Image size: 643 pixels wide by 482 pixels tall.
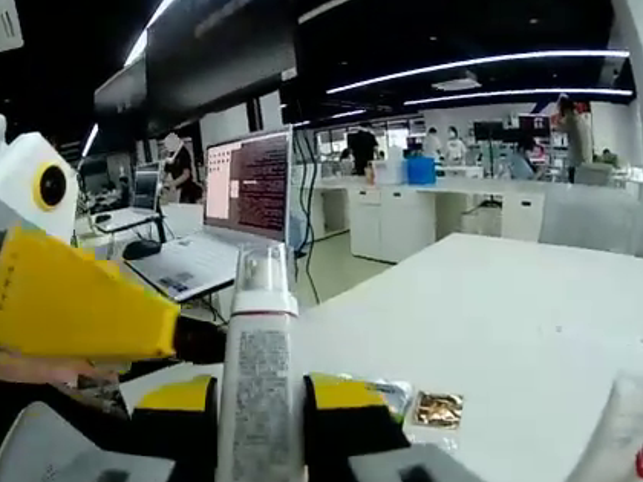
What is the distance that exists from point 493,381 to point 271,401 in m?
0.42

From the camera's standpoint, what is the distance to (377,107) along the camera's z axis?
17.309ft

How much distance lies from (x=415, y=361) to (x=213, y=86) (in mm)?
602

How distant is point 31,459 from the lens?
11.1 cm

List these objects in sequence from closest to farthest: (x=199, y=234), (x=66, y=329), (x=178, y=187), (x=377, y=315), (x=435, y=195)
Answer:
(x=66, y=329) < (x=377, y=315) < (x=199, y=234) < (x=435, y=195) < (x=178, y=187)

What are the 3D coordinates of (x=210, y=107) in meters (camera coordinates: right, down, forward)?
(-0.213, -0.267, 0.573)

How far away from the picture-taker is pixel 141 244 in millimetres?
677

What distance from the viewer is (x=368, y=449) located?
0.07 metres

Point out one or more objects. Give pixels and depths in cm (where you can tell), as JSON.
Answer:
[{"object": "gold packet", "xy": [437, 407], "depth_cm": 35.4}, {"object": "white spray bottle", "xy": [259, 341], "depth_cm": 10.7}, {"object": "monitor", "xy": [244, 184], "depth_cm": 69.5}, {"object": "white tube", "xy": [596, 465]}]

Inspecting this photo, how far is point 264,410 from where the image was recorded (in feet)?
0.29

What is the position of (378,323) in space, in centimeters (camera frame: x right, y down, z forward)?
(11.2, 15.5, 59.1)

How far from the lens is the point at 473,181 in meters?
2.95

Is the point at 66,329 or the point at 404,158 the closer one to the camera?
the point at 66,329

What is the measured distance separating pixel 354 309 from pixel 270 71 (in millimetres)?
477

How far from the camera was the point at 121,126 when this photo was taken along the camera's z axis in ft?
3.92

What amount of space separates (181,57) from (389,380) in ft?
2.53

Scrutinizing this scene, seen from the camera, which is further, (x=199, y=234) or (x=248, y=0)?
(x=199, y=234)

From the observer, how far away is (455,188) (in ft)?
8.22
